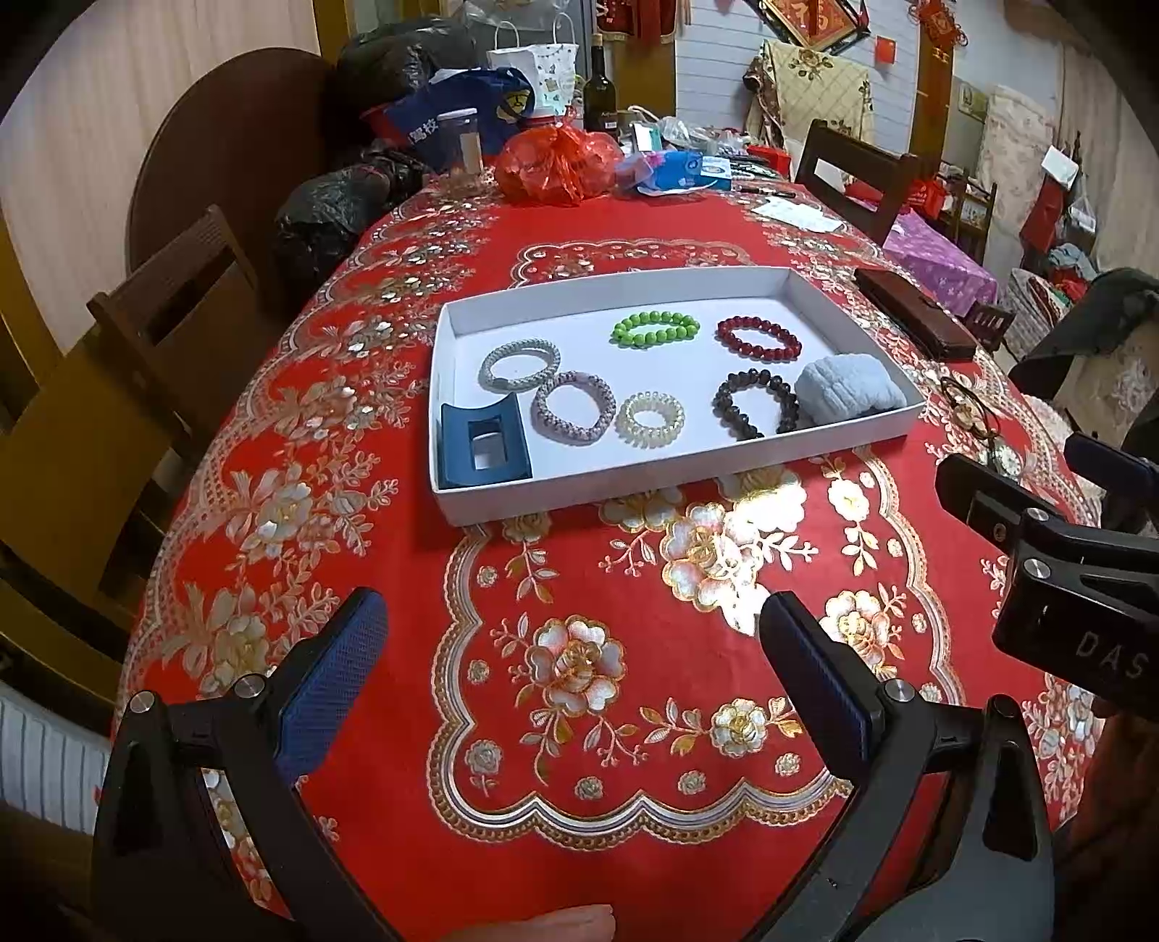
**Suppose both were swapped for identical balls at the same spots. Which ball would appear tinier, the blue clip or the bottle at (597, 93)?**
the bottle

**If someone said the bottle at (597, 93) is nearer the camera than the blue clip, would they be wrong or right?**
wrong

